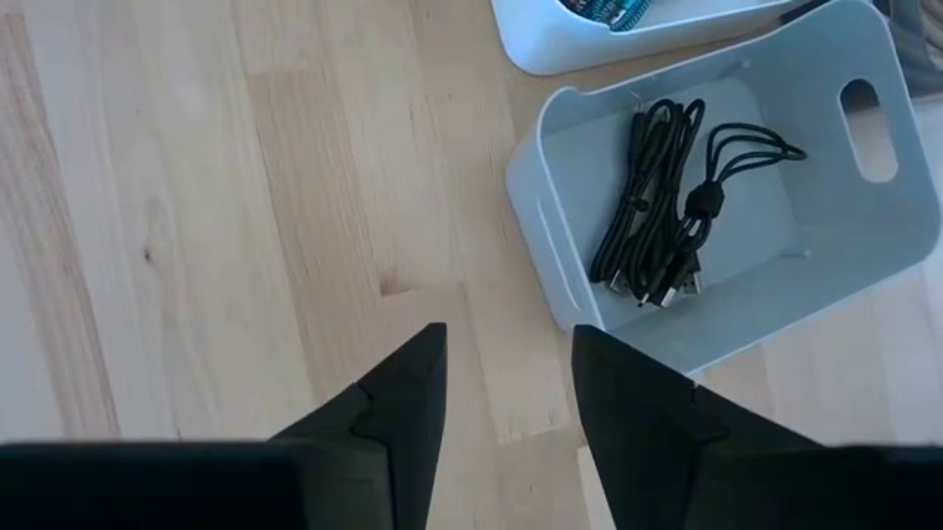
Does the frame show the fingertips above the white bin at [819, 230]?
nope
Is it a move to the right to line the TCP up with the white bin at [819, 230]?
yep
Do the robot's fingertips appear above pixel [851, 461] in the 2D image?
yep
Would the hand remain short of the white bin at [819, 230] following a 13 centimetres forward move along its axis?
yep
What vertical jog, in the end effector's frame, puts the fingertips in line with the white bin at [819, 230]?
down by 2.8 centimetres
